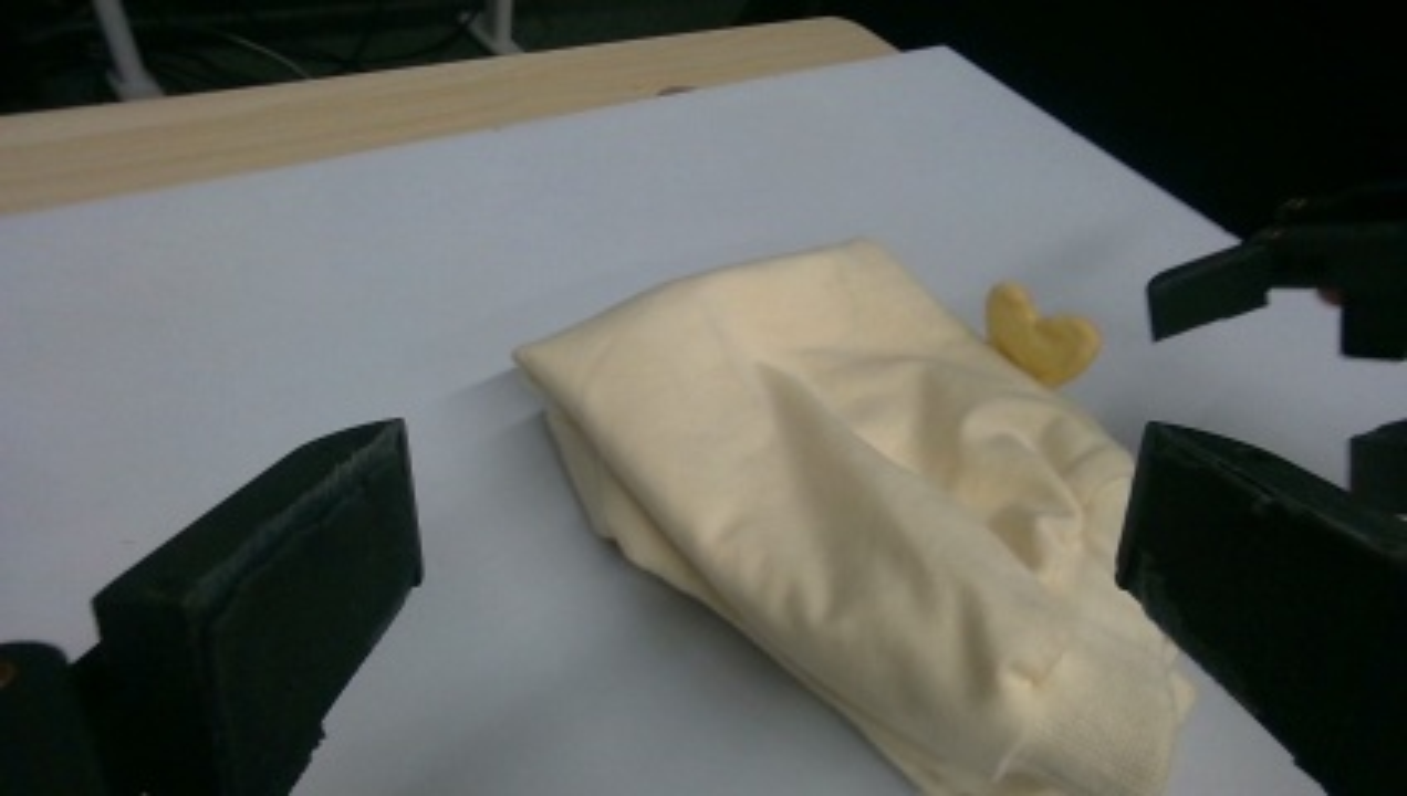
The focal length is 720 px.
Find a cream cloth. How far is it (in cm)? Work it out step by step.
Location: (824, 459)
Opposite edges: (632, 303), (1172, 743)
Apparent size = √((1172 − 632)² + (743 − 303)²) = 697 px
Actual size ≈ 18.4 cm
Depth = focal length × actual size / apparent size = 720 × 18.4 / 697 = 19.0 cm
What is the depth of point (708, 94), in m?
0.428
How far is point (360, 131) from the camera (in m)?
0.357
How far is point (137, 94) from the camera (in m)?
1.261
